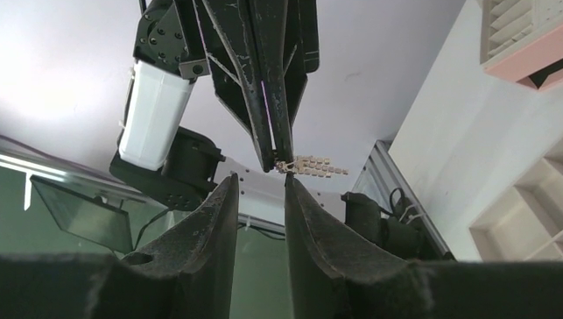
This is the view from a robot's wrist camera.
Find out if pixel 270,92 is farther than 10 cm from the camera Yes
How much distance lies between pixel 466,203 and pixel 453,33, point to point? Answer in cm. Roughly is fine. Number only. 33
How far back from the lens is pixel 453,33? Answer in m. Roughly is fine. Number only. 0.68
